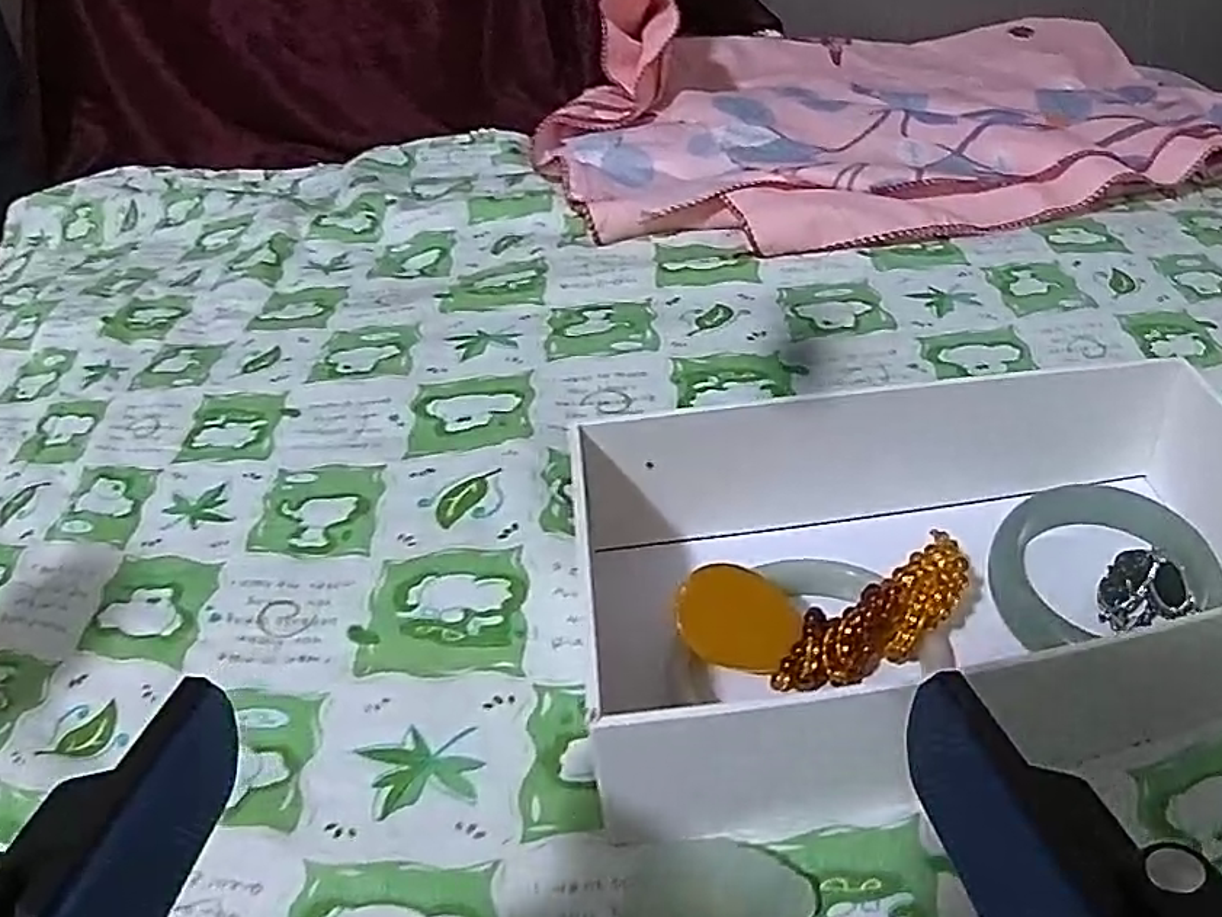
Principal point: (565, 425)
quick one: x, y, z of the orange stone from the camera in cm? axes x right, y down, z forward.
Answer:
(3.7, 4.2, 20.5)
